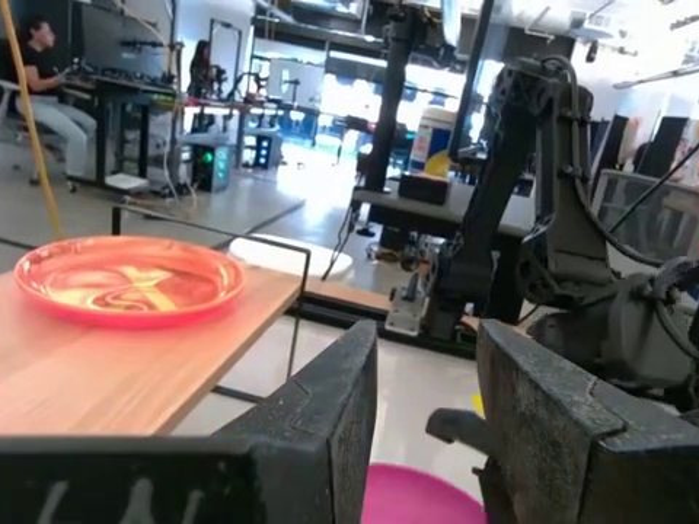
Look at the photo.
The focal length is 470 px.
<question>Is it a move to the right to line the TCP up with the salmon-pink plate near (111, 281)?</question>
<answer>no</answer>
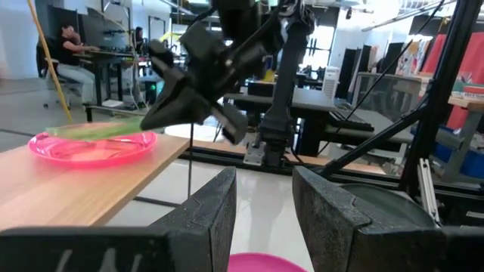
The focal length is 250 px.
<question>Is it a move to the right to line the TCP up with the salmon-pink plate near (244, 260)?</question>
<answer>no</answer>
